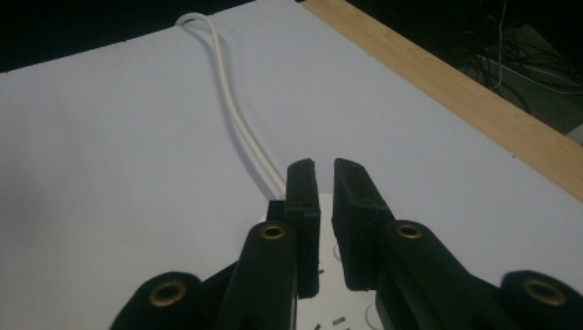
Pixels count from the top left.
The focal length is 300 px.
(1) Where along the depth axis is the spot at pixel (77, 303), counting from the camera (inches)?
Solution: It's roughly 7.9 in from the lens.
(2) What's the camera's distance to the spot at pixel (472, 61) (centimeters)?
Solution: About 165.2 cm.
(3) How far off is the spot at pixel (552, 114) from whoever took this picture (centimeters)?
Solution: Maybe 141.3 cm.
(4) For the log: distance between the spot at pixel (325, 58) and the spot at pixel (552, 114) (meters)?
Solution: Around 1.590 m, point to point.
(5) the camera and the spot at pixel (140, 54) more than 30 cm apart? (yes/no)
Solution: Yes
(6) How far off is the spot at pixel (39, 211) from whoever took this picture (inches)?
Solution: Roughly 9.4 in.
